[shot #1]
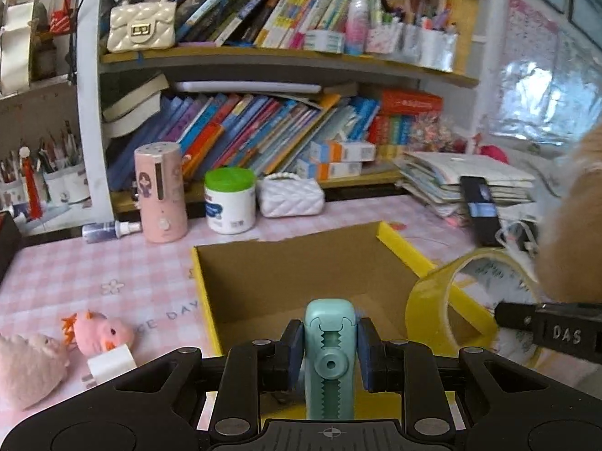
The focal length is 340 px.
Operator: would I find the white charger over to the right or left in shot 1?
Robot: Left.
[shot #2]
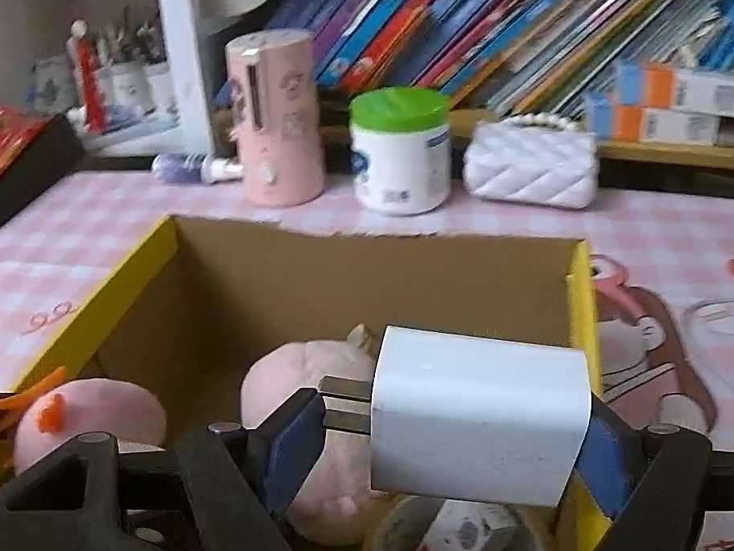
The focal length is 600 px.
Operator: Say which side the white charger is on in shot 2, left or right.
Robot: Right.
